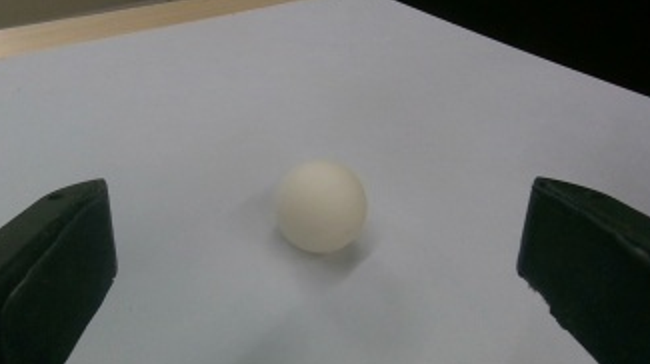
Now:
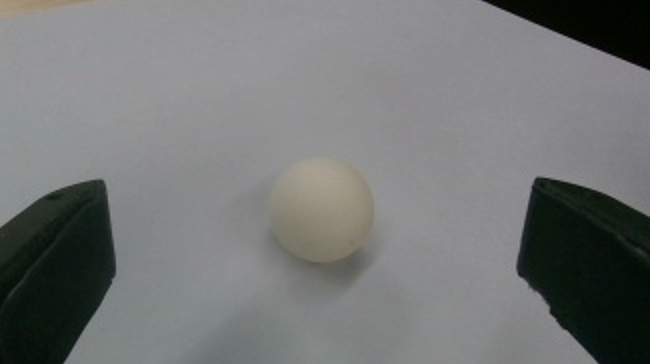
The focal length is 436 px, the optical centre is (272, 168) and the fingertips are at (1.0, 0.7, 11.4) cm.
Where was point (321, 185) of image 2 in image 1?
[320, 184]
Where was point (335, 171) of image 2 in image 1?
[333, 172]
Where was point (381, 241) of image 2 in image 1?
[377, 237]
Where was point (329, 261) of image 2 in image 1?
[329, 251]
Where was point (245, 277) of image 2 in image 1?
[248, 272]
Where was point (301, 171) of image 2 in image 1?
[301, 172]
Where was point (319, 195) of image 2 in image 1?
[318, 190]
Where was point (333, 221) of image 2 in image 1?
[331, 214]
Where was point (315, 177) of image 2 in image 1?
[314, 177]
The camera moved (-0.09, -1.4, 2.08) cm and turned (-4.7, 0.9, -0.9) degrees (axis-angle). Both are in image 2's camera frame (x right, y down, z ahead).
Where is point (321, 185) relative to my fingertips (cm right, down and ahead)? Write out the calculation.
Match in image 1: (320, 184)
Lens distortion: small
Without the rotation = (320, 184) rotated by (4.7, -0.9, 0.9) degrees = (313, 149)
Parallax in y = 149 - 185 = -36 px
Pixels from centre = 149 - 168 = -19 px
Depth = (focal length * move down - pixels from centre * move ahead) / parallax = (436 * (-1.4) - (-19) * 2.08) / (-36) = (-610.4 - (-39.52)) / (-36) = -570.88 / (-36) = 15.9 cm
Right of the camera = (x - centre x) * depth / focal length = (321 - 272) * 15.9 / 436 = 1.8 cm
Down from the camera = (y - centre y) * depth / focal length = (185 - 168) * 15.9 / 436 = 0.6 cm
From the fingertips = (right, down, depth) - fingertips = (1.8, 0.6, 15.9) - (1.0, 0.7, 11.4) = (0.8, -0.1, 4.5) cm
Between the fingers? no
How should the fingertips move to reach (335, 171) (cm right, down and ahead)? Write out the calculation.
Match in image 1: (333, 172)
Lens distortion: small
Without the rotation = (333, 172) rotated by (4.7, -0.9, 0.9) degrees = (326, 137)
Parallax in y = 137 - 171 = -34 px
Pixels from centre = 137 - 168 = -31 px
Depth = (focal length * move down - pixels from centre * move ahead) / parallax = (436 * (-1.4) - (-31) * 2.08) / (-34) = (-610.4 - (-64.48)) / (-34) = -545.92 / (-34) = 16.1 cm
Right of the camera = (x - centre x) * depth / focal length = (335 - 272) * 16.1 / 436 = 2.3 cm
Down from the camera = (y - centre y) * depth / focal length = (171 - 168) * 16.1 / 436 = 0.1 cm
From the fingertips = (right, down, depth) - fingertips = (2.3, 0.1, 16.1) - (1.0, 0.7, 11.4) = (1.3, -0.6, 4.7) cm
Between the fingers? no
